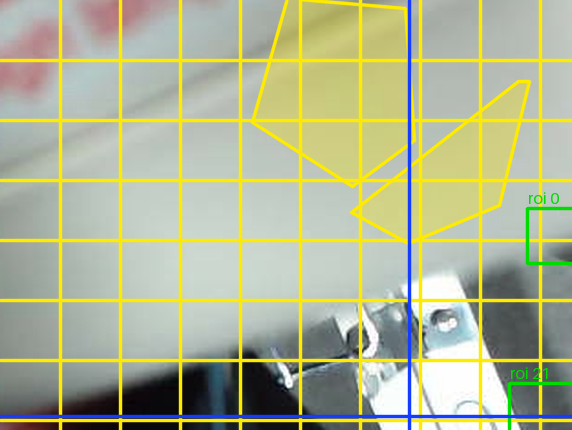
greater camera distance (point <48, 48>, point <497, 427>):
Point <497, 427>
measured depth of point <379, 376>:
21.3 centimetres
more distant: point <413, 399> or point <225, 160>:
Point <413, 399>
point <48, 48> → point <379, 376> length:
17.2 centimetres
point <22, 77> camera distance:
5.5 centimetres
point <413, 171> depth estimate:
5.4 centimetres
